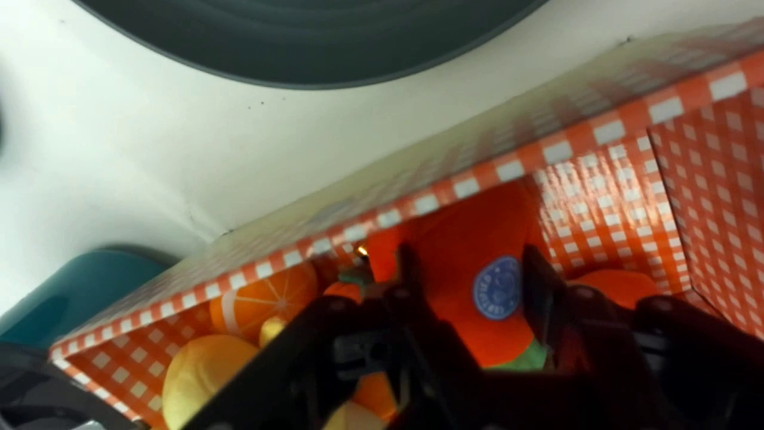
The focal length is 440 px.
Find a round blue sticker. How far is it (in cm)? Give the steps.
Pixel: (497, 288)
Opposite edges: (496, 258), (496, 321)
Apparent size = 321 − 258 = 63 px
Physical size ≈ 2.2 cm
Distance = focal length × physical size ÷ apparent size = 440 × 2.2 ÷ 63 = 15.4 cm
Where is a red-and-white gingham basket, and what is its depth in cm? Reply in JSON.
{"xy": [427, 205], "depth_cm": 10.8}
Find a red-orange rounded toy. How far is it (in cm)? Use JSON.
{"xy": [450, 295], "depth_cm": 14.9}
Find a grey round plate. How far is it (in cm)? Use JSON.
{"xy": [316, 50], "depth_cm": 16.9}
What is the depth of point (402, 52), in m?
0.156
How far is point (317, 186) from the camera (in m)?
0.226
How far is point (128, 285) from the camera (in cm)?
24.4
